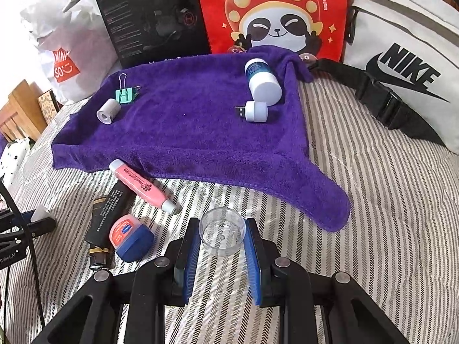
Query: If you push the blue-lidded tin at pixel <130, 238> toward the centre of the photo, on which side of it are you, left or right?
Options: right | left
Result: left
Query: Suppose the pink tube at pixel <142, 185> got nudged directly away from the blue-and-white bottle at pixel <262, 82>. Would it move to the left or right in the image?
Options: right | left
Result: left
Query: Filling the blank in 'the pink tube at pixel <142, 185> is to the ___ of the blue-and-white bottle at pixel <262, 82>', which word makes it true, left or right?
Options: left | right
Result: left
